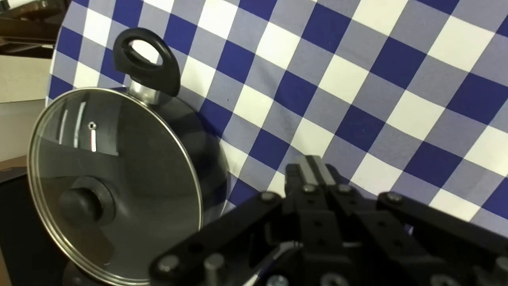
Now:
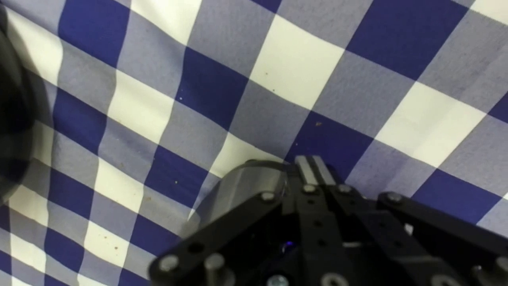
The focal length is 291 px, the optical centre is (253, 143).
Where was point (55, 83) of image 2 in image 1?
[238, 176]
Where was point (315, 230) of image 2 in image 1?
on the gripper
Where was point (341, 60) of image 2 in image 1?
[402, 176]
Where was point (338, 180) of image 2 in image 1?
on the gripper
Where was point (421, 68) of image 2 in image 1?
[445, 182]
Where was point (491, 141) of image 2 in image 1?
[487, 221]
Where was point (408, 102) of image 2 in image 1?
[439, 198]
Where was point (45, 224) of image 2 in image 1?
hidden
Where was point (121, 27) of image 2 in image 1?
[285, 152]
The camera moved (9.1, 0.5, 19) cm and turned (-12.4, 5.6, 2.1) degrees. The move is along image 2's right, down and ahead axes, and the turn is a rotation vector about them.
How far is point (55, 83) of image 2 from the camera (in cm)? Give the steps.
Match in image 1: (238, 176)
Lens distortion: small
Without the rotation = (238, 176) rotated by (12.4, -5.6, -2.1) degrees = (209, 114)
Shift in x = 209 - 55 = 154 px
Pixels from centre = 209 - 253 = -44 px
Depth = (focal length * move right - pixels from centre * move ahead) / shift = (291 * 9.1 - (-44) * 19) / 154 = (2648.1 - (-836)) / 154 = 3484.1 / 154 = 22.6 cm
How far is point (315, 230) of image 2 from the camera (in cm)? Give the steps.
Match in image 1: it moves with the camera, so can't triangulate
Depth ~ 9.4 cm
